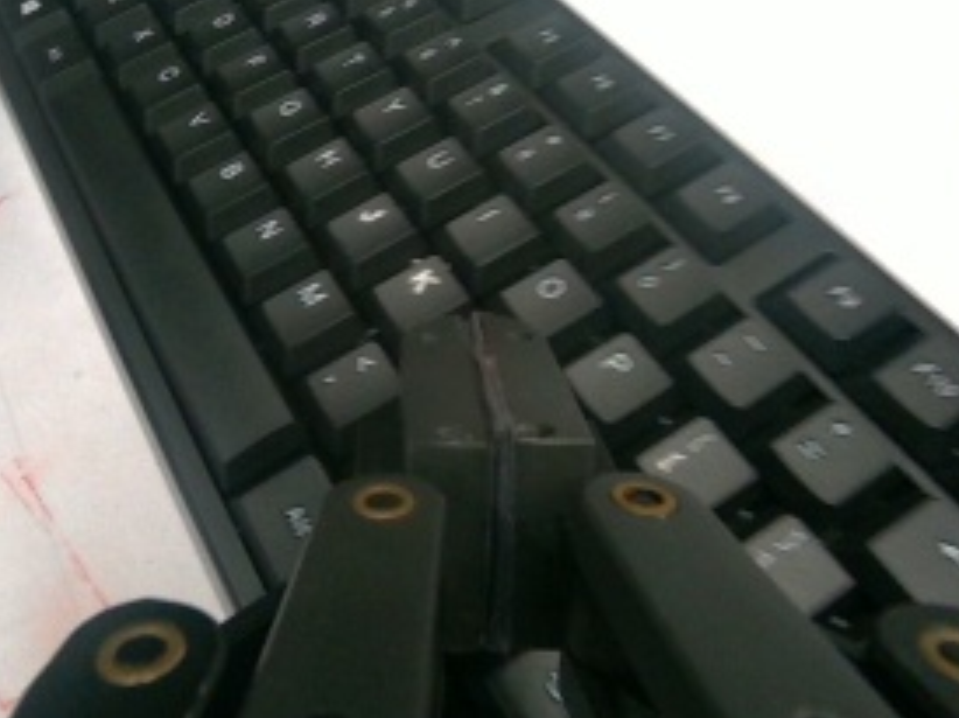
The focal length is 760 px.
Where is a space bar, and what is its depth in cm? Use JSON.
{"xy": [232, 401], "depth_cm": 13.6}
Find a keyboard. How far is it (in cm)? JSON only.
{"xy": [355, 148], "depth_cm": 16.8}
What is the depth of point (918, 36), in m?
0.194
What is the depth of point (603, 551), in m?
0.065
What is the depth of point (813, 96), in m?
0.187
